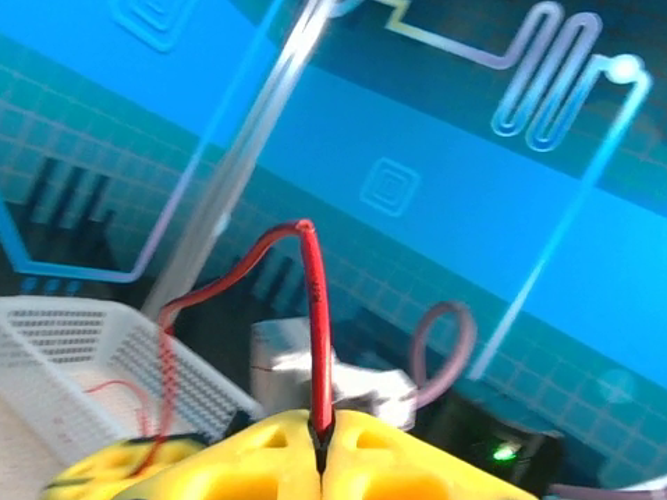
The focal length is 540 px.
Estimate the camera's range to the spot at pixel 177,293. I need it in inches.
36.6 inches
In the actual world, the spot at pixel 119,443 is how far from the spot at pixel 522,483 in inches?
7.3 inches
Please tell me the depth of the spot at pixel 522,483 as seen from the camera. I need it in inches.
10.1 inches
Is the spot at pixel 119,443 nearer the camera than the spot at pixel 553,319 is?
yes
